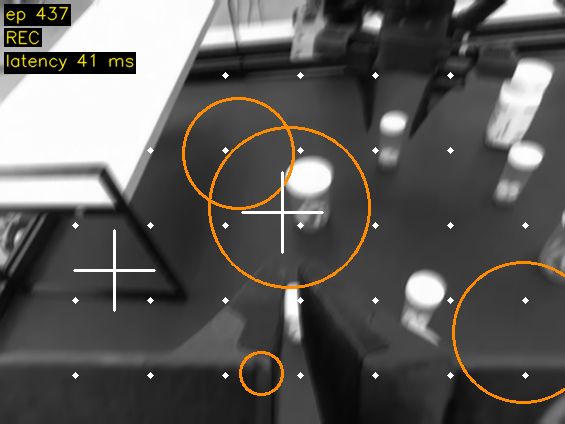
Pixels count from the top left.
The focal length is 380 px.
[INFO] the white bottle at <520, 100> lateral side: right
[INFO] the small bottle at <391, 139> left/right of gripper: right
